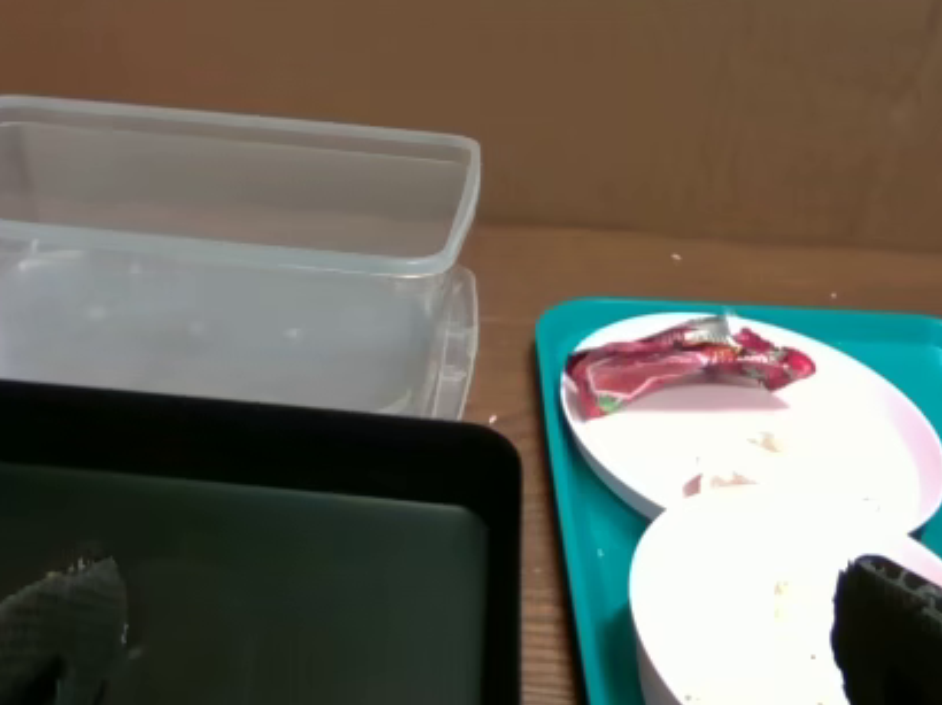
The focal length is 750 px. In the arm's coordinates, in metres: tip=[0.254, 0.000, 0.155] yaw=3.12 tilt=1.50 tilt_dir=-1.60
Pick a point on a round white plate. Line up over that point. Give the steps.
Round white plate: pixel (855, 437)
Spot straight below the gripper: below the picture
Offset right in the picture ~ 0.208 m
Offset up in the picture ~ 0.238 m
Picture right, in the arm's axes = (cos(yaw), sin(yaw)) = (cos(3.12), sin(3.12)) = (-1.000, 0.022)
Picture up, in the arm's axes = (-sin(yaw), cos(yaw)) = (-0.022, -1.000)
Move = offset right * picture right + offset up * picture up = 0.208 * (-1.000, 0.022) + 0.238 * (-0.022, -1.000) = (-0.213, -0.233) m
Target = tip + move = (0.254, 0.000) + (-0.213, -0.233) = (0.041, -0.233) m
Distance to move = sqrt((-0.213)**2 + (-0.233)**2) = 0.316 m
Already lined up (within 0.02 m)? 0.316 >= 0.02, so no
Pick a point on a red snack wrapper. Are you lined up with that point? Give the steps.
Red snack wrapper: pixel (614, 373)
Spot straight below the gripper: below the picture
Offset right in the picture ~ 0.079 m
Offset up in the picture ~ 0.247 m
Picture right, in the arm's axes = (cos(yaw), sin(yaw)) = (cos(3.12), sin(3.12)) = (-1.000, 0.022)
Picture up, in the arm's axes = (-sin(yaw), cos(yaw)) = (-0.022, -1.000)
Move = offset right * picture right + offset up * picture up = 0.079 * (-1.000, 0.022) + 0.247 * (-0.022, -1.000) = (-0.084, -0.245) m
Target = tip + move = (0.254, 0.000) + (-0.084, -0.245) = (0.170, -0.245) m
Distance to move = sqrt((-0.084)**2 + (-0.245)**2) = 0.259 m
Lined up (within 0.02 m)? 0.259 >= 0.02, so no
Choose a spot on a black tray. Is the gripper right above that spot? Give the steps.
Black tray: pixel (309, 529)
Spot straight below the gripper: below the picture
Offset right in the picture ~ -0.058 m
Offset up in the picture ~ 0.163 m
Picture right, in the arm's axes = (cos(yaw), sin(yaw)) = (cos(3.12), sin(3.12)) = (-1.000, 0.022)
Picture up, in the arm's axes = (-sin(yaw), cos(yaw)) = (-0.022, -1.000)
Move = offset right * picture right + offset up * picture up = -0.058 * (-1.000, 0.022) + 0.163 * (-0.022, -1.000) = (0.054, -0.164) m
Target = tip + move = (0.254, 0.000) + (0.054, -0.164) = (0.308, -0.164) m
Distance to move = sqrt(0.054**2 + (-0.164)**2) = 0.173 m
Lined up (within 0.02 m)? 0.173 >= 0.02, so no
